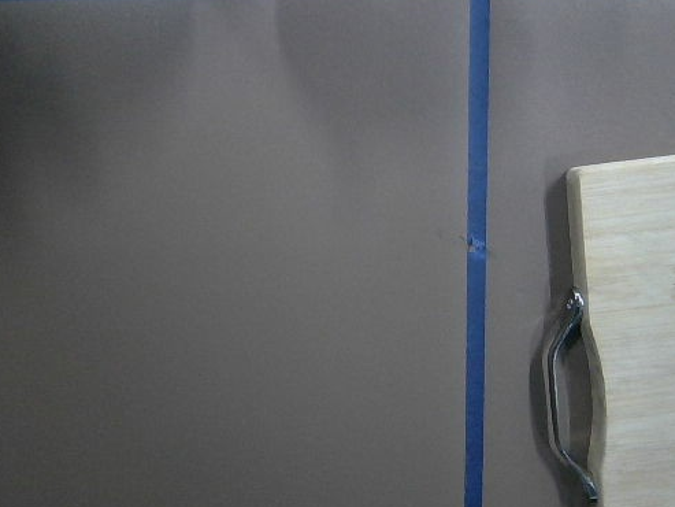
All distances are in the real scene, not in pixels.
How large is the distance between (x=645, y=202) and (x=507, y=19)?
11.4cm

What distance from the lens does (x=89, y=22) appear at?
0.319 meters

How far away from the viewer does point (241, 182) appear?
32.9 cm

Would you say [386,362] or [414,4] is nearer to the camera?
[414,4]

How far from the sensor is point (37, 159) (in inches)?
12.94

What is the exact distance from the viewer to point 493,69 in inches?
12.56

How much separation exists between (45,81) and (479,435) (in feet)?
0.960

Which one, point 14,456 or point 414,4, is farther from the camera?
point 14,456

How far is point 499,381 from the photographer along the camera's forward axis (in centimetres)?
34.2

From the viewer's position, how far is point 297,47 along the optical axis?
0.319 meters

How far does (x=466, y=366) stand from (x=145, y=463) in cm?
18.1

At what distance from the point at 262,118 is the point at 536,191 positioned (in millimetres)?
146

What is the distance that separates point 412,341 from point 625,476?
13.1 cm

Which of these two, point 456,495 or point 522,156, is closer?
point 522,156

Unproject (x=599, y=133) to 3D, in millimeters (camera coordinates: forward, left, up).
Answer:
(322, -133, 61)

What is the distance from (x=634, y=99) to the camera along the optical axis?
0.319 meters

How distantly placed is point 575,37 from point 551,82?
25 mm

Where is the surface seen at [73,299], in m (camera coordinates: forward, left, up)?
(0.339, 0.140, -0.024)

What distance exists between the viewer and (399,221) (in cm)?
33.1

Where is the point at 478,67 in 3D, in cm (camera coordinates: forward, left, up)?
(31.9, -7.1, 9.4)

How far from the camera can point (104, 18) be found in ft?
1.044
